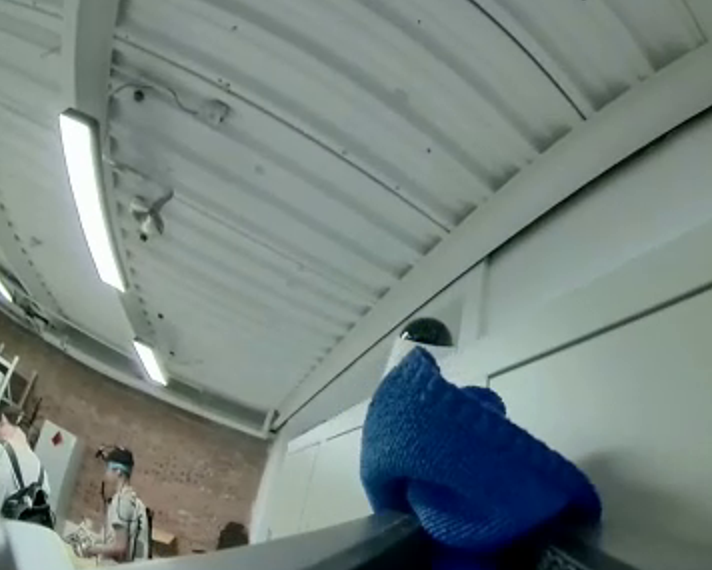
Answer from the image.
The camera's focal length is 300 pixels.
camera-to-surface at <555, 293> distance: 72.3 cm
camera range to the cloth at <469, 503>: 6.3 cm
more distant: the surface at <631, 173> or the surface at <229, 163>: the surface at <229, 163>
